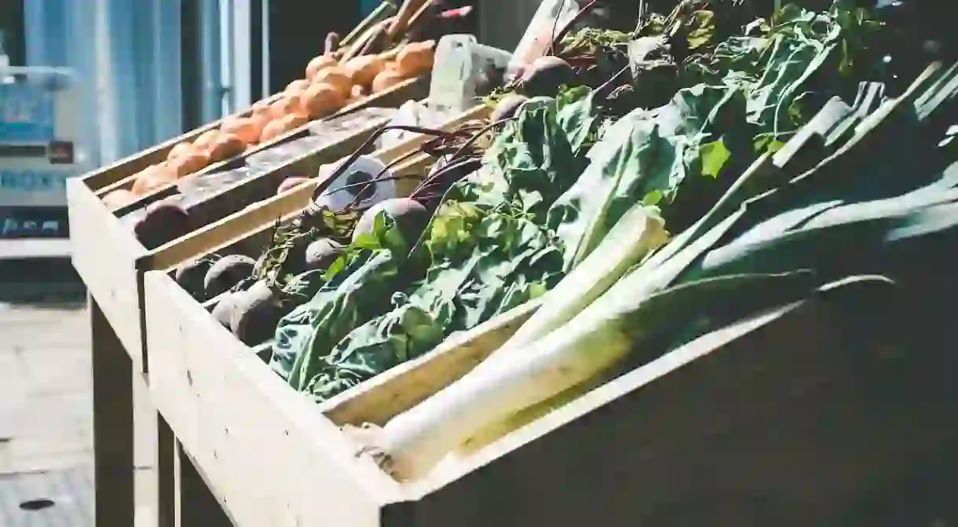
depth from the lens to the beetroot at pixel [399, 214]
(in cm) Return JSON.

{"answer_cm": 162.1}

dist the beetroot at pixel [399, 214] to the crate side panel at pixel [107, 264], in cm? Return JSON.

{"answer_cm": 66.4}

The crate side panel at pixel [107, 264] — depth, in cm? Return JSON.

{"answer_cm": 215.3}

